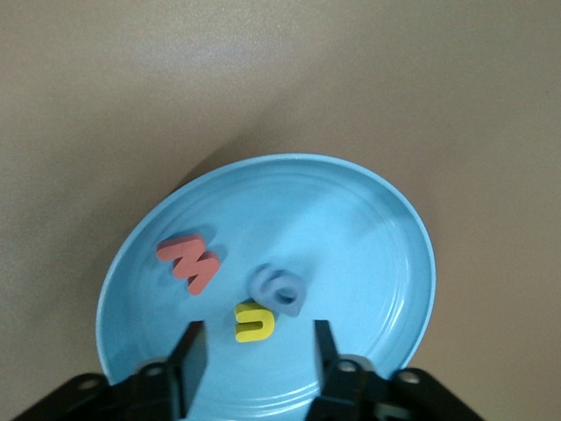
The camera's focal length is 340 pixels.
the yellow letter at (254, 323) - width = 0.9 in
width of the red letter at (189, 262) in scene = 1.2 in
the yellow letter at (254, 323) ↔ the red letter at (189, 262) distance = 2.3 in
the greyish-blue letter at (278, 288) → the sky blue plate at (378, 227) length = 2.8 in
